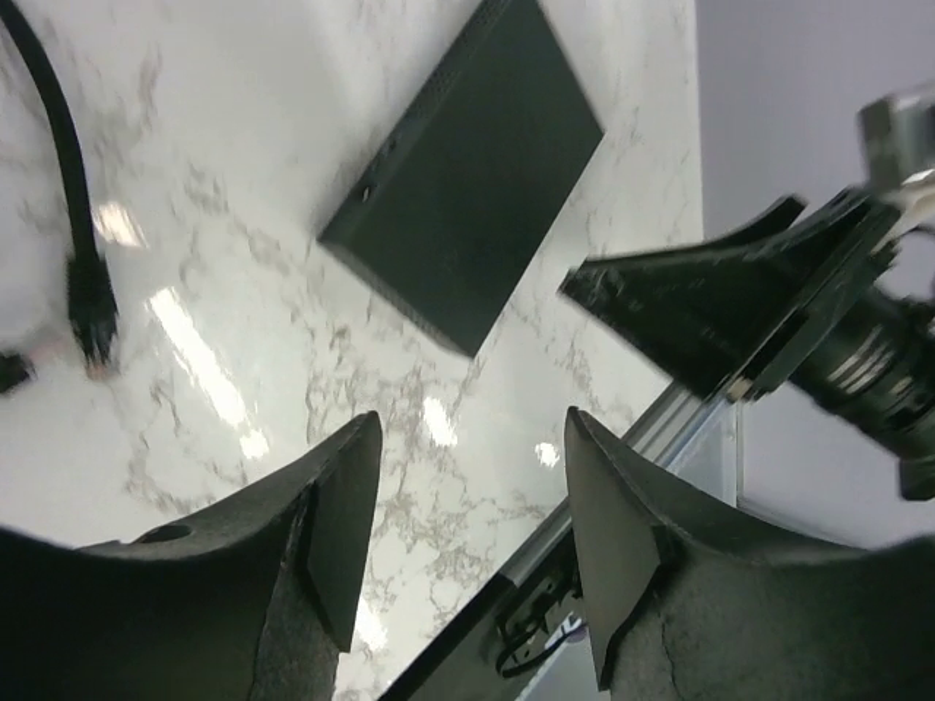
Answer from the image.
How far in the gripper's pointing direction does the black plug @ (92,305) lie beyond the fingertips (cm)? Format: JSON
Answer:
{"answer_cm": 5.1}
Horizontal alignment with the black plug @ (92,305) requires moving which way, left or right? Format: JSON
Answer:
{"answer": "left"}
